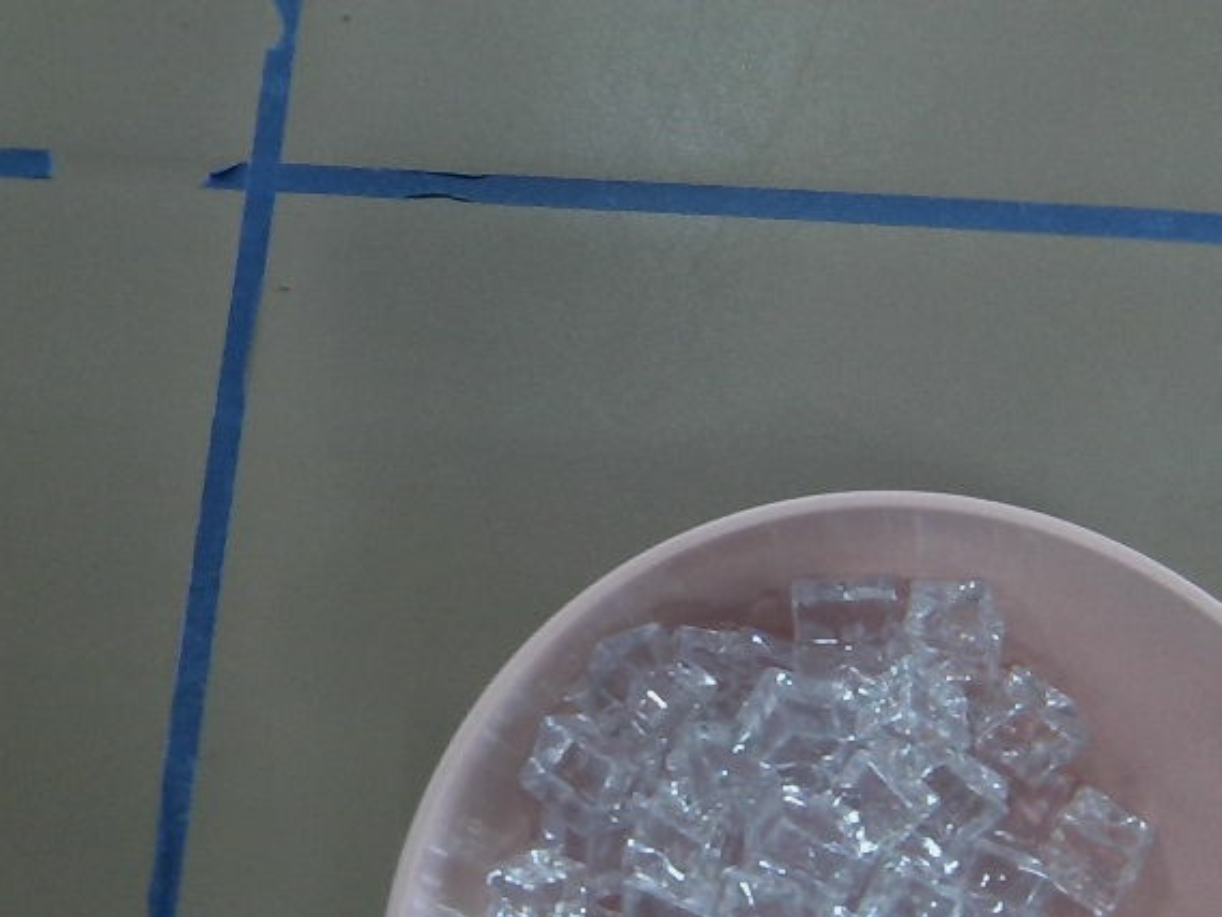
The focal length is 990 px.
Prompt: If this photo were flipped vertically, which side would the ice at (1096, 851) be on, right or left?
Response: right

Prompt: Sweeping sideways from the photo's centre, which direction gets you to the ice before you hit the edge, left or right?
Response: right

